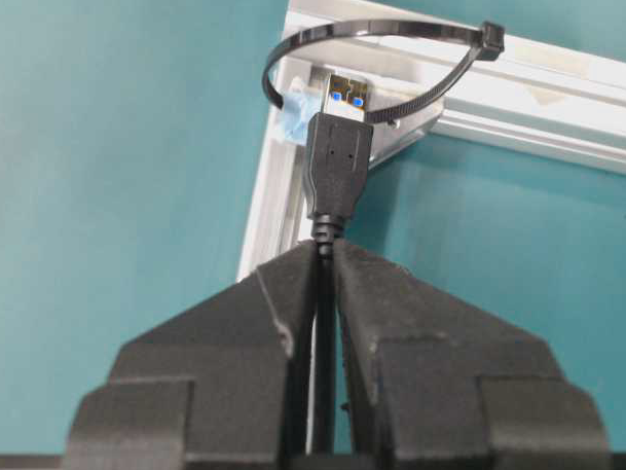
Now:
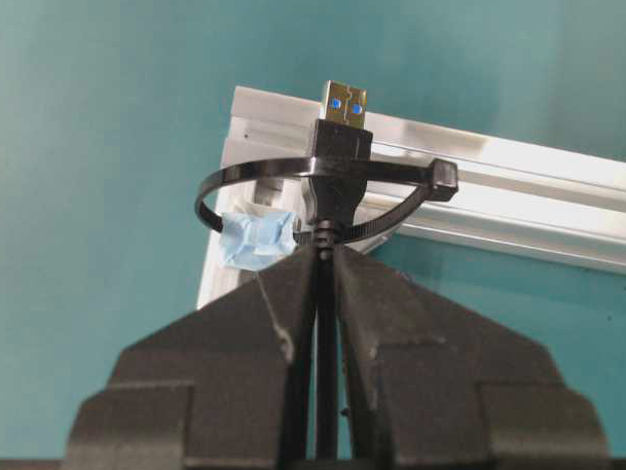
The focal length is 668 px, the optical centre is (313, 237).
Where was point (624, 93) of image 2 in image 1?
out of view
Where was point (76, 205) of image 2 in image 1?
[141, 96]
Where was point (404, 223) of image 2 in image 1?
[444, 115]
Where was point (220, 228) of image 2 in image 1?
[280, 104]
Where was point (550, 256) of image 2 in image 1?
[575, 156]
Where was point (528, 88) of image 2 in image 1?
[558, 9]
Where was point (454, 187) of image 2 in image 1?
[501, 49]
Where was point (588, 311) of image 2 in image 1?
[607, 210]
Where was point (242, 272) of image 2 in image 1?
[298, 148]
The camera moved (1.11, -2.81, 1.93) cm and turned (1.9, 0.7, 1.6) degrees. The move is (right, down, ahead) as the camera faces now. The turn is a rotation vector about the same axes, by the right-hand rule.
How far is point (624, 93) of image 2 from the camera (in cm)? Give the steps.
Same point in image 1: out of view, so can't triangulate
Estimated depth ~ 24.5 cm
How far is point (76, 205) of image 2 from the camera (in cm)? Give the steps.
Same point in image 1: (141, 96)
Lens distortion: small
Corrected for the turn = (141, 96) rotated by (-1.9, -0.7, -1.6) degrees = (130, 124)
Disparity in y = 124 - 205 = -81 px
Pixels from centre = 124 - 237 = -113 px
Depth = (focal length * move down - pixels from centre * move ahead) / disparity = (668 * (-2.81) - (-113) * 1.93) / (-81) = (-1877.08 - (-218.09)) / (-81) = -1658.99 / (-81) = 20.5 cm
